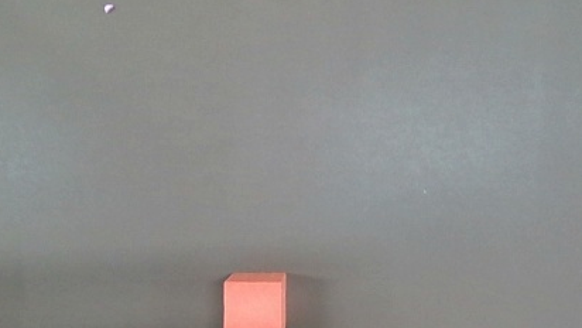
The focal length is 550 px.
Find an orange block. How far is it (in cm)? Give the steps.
Pixel: (253, 296)
Edge pixels: (225, 307), (284, 307)
Size in the image = 284 - 225 = 59 px
True size ~ 6.0 cm
Depth = focal length * true size / size in the image = 550 * 6.0 / 59 = 55.9 cm
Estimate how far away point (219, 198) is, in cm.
60.4
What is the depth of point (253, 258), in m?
0.610
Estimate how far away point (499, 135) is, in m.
0.592
